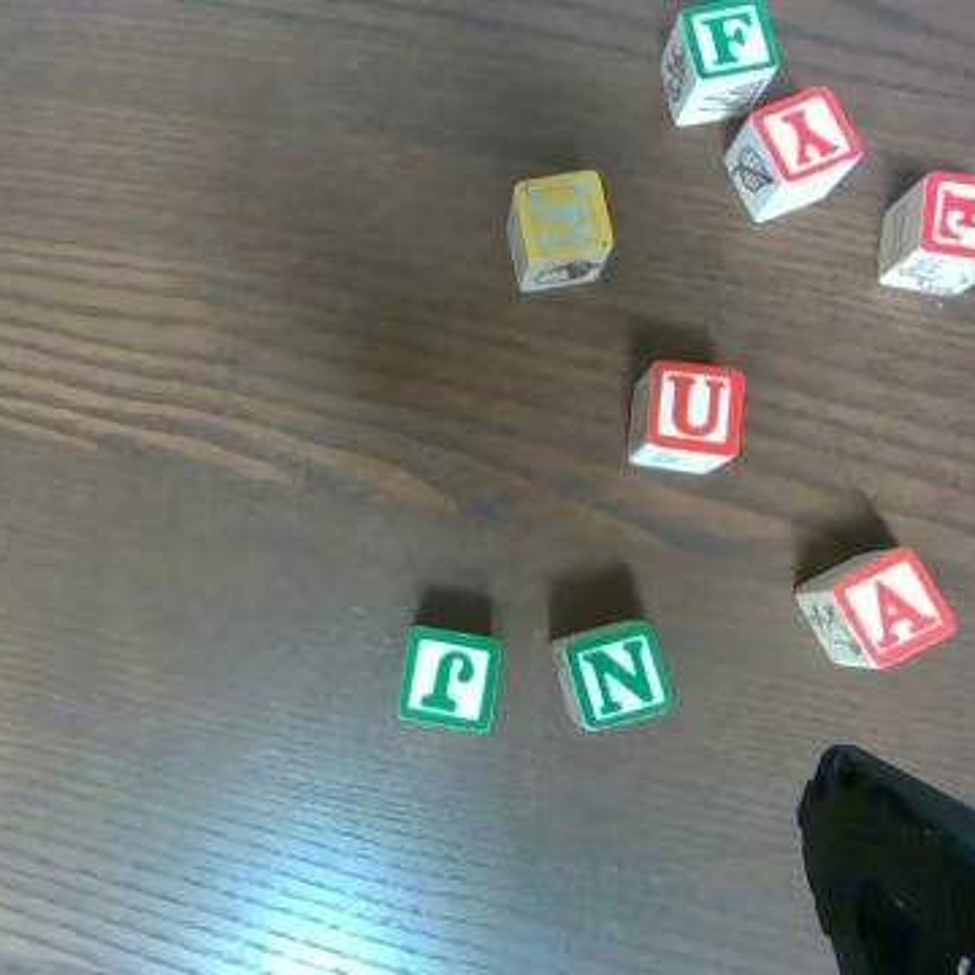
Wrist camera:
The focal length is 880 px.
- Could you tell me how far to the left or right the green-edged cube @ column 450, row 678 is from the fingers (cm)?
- right: 2.9 centimeters
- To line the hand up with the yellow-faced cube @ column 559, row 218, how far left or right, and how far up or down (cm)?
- right: 6.9 centimeters, up: 2.2 centimeters
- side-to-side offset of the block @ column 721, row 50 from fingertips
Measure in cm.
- right: 13.1 centimeters
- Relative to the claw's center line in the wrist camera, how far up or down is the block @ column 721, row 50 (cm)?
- up: 7.6 centimeters
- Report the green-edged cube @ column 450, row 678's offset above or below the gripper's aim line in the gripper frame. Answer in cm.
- down: 10.9 centimeters
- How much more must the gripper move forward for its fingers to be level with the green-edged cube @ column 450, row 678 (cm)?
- approx. 16.0 centimeters
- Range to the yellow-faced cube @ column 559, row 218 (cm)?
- approx. 31.1 centimeters
